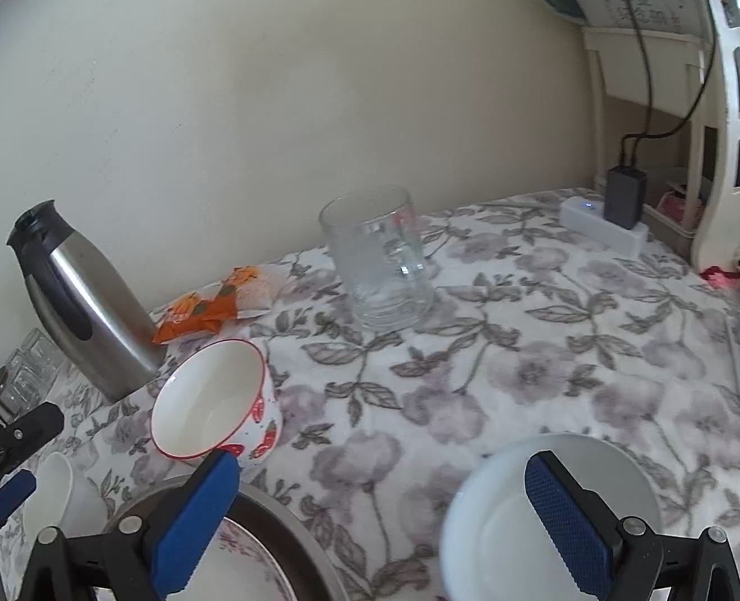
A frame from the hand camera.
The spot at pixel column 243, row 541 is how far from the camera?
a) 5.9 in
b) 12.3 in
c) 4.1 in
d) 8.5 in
a
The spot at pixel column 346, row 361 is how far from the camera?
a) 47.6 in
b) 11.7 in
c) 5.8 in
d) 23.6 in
b
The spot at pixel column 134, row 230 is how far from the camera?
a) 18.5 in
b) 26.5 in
a
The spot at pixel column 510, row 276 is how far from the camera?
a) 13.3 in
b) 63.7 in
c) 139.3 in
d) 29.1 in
a
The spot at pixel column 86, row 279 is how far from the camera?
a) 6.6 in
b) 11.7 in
b
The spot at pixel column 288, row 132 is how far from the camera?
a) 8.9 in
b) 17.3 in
b
